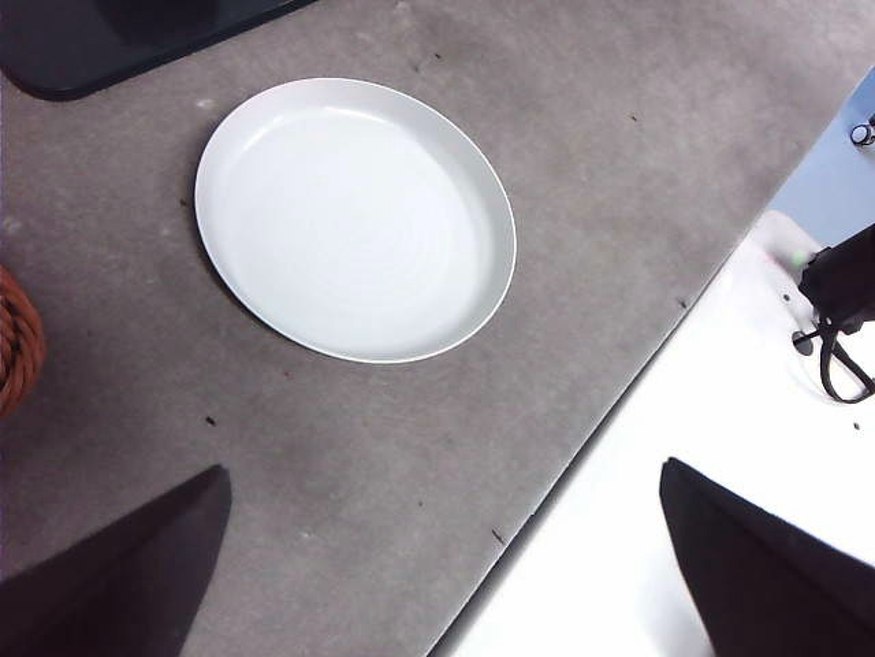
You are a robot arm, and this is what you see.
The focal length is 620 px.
**Check whether the white plate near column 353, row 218 lies right of the TCP. Yes or no?**
No

**Give me the range from the camera to the white plate. (Unit: mm)**
Approximately 369 mm

**up or down, tool frame, gripper line to the white plate, how far
(Unit: mm)**
4 mm up

